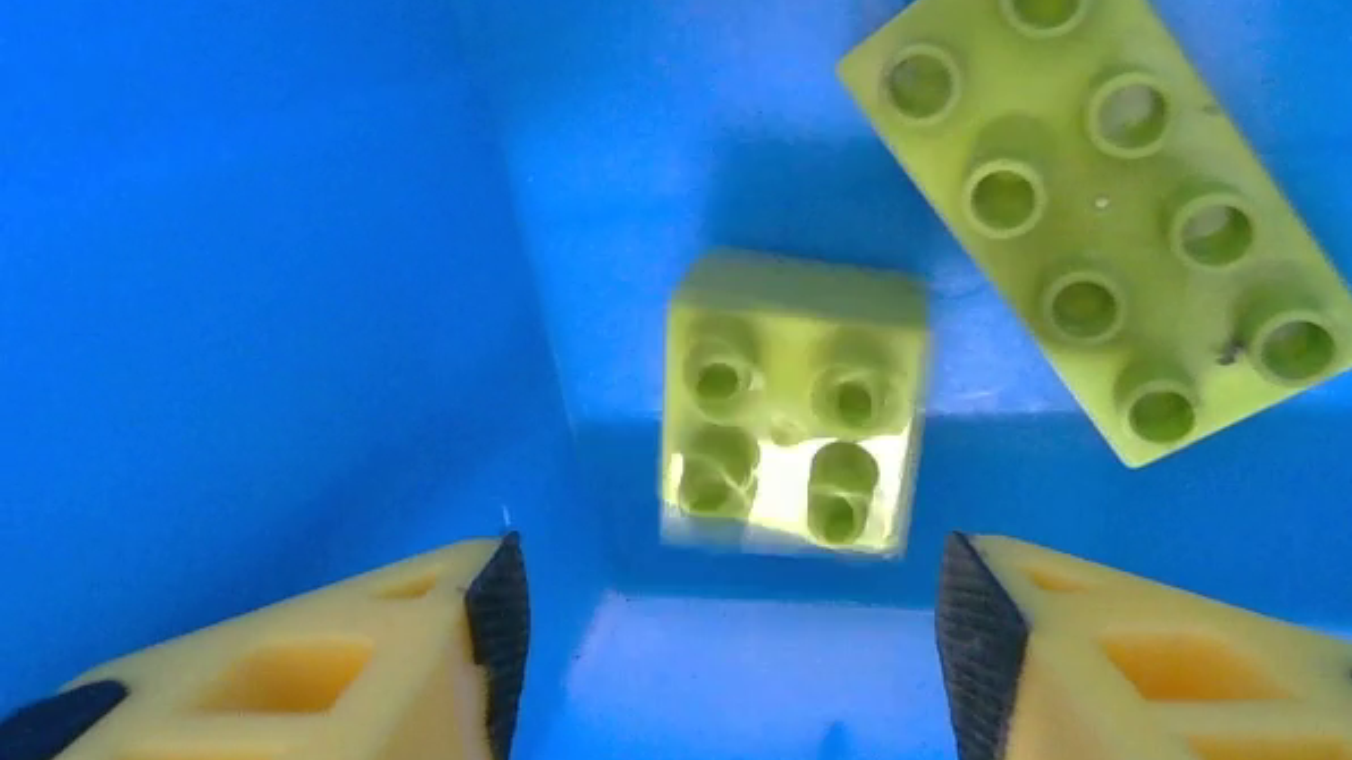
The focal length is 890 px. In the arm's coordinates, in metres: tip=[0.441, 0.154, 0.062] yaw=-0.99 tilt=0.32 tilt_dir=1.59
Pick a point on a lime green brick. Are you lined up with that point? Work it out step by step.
Lime green brick: at (1031, 91)
Going straight down, the gripper lands at: (773, 478)
Offset right in the image: about 0.028 m
Offset up in the image: about 0.048 m
Image right, in the arm's axes = (cos(yaw), sin(yaw)) = (cos(-0.99), sin(-0.99)) = (0.549, -0.836)
Image up, in the arm's axes = (-sin(yaw), cos(yaw)) = (0.836, 0.549)
Move = offset right * image right + offset up * image up = 0.028 * (0.549, -0.836) + 0.048 * (0.836, 0.549) = (0.056, 0.003) m
Goal = tip + move = (0.441, 0.154) + (0.056, 0.003) = (0.497, 0.157) m
Length of the move = sqrt(0.056^2 + 0.003^2) = 0.056 m
Lined up (within 0.02 m)? 0.056 >= 0.02, so no
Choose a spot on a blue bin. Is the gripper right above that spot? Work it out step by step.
Blue bin: at (425, 19)
Going straight down, the gripper lands at: (773, 478)
Offset right in the image: about -0.049 m
Offset up in the image: about 0.056 m
Image right, in the arm's axes = (cos(yaw), sin(yaw)) = (cos(-0.99), sin(-0.99)) = (0.549, -0.836)
Image up, in the arm's axes = (-sin(yaw), cos(yaw)) = (0.836, 0.549)
Move = offset right * image right + offset up * image up = -0.049 * (0.549, -0.836) + 0.056 * (0.836, 0.549) = (0.020, 0.072) m
Goal = tip + move = (0.441, 0.154) + (0.020, 0.072) = (0.461, 0.226) m
Length of the move = sqrt(0.020^2 + 0.072^2) = 0.075 m
Lined up (within 0.02 m)? 0.075 >= 0.02, so no
